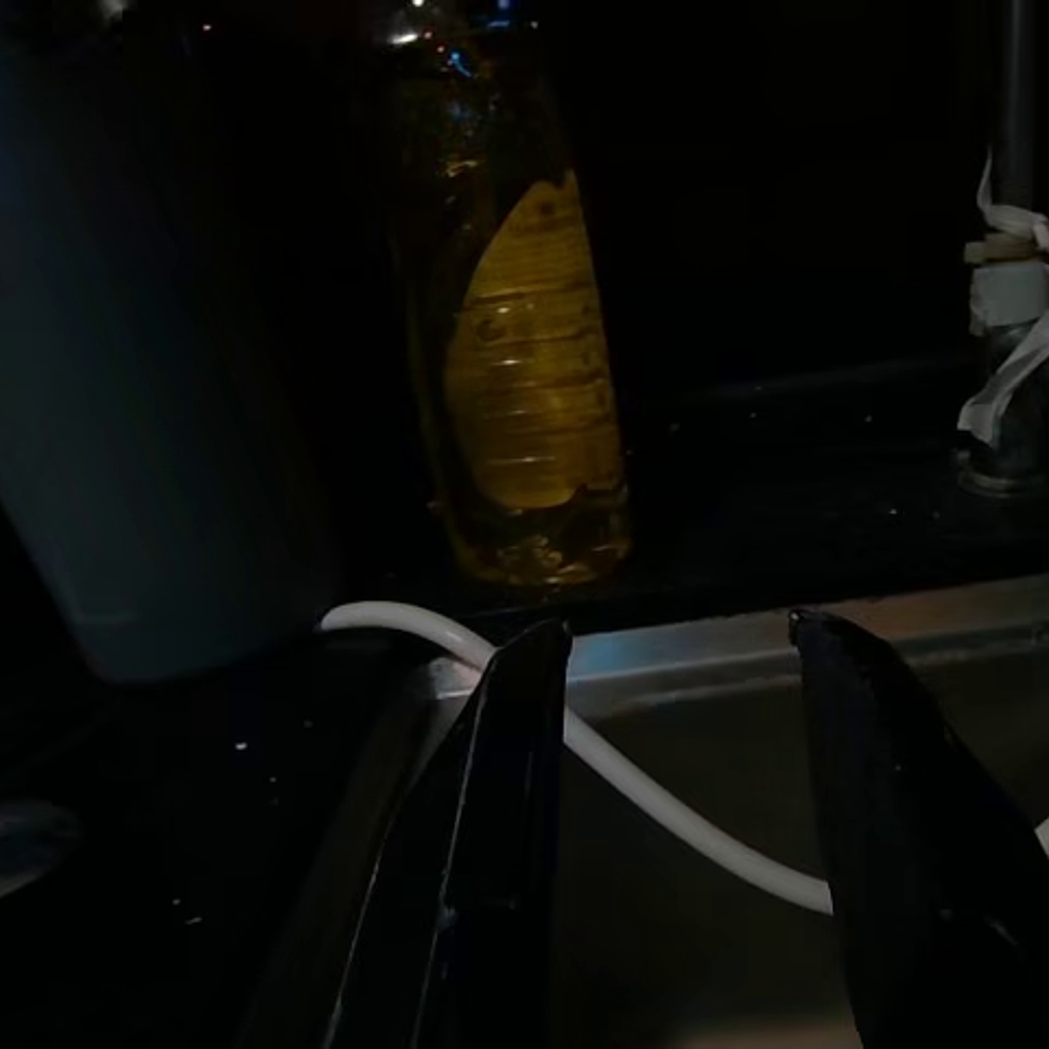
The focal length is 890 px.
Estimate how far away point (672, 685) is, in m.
0.336
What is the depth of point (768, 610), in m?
0.342
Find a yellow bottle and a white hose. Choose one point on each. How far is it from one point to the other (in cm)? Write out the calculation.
Yellow bottle: at (508, 344), depth ≈ 35.0 cm
White hose: at (783, 884), depth ≈ 31.3 cm
Difference in the image plane ≈ 22.3 cm
Depth difference = 35.0 - 31.3 = 3.7 cm
Total distance = √(difference in the image plane² + depth difference²) = √(22.3² + 3.7²) = 22.6 cm
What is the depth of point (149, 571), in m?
0.316
